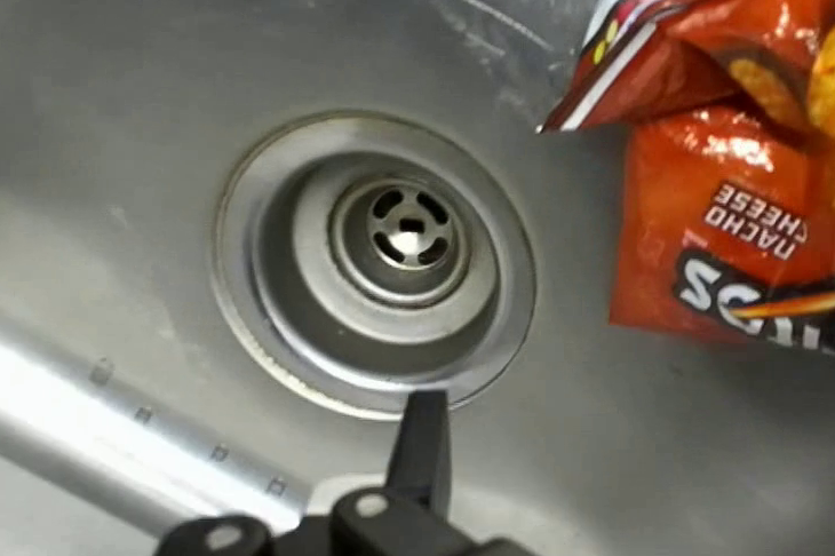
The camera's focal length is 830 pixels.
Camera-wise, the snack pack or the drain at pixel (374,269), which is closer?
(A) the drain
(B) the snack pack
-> (B) the snack pack
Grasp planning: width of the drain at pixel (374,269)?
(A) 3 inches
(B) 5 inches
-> (B) 5 inches
